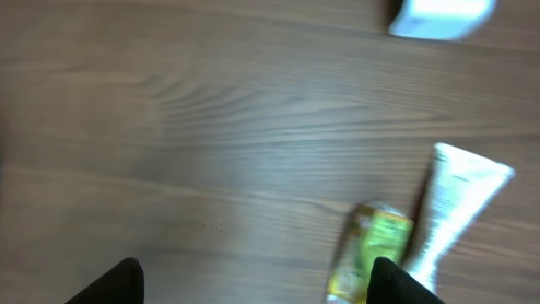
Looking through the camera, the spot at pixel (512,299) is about 18 inches away.
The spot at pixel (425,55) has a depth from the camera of 18 inches.
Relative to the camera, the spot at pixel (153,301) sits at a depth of 16 inches.
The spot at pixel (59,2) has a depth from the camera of 16 inches.
